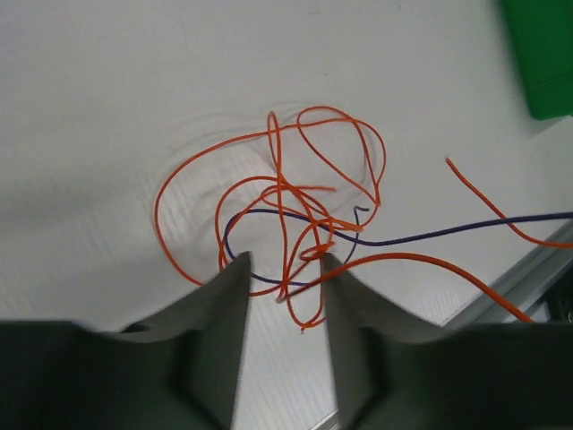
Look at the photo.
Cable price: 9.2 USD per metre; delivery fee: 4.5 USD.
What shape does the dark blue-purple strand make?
It curls into a loop at one end and runs nearly straight at the other.

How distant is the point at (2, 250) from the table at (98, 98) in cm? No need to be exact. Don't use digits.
nine centimetres

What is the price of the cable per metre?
The cable costs 9.2 USD per metre.

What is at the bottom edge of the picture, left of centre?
It is a dark, blurry gripper finger.

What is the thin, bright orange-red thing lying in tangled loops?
A cable or cord

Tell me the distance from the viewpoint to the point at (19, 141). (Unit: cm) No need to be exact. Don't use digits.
seventeen centimetres

